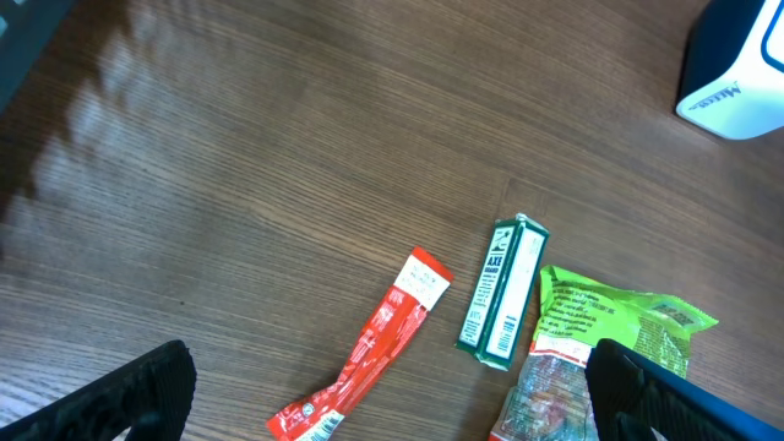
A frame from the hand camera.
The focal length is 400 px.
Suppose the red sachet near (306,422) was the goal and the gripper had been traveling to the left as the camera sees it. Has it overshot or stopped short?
Stopped short

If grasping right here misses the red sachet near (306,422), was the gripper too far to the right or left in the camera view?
Right

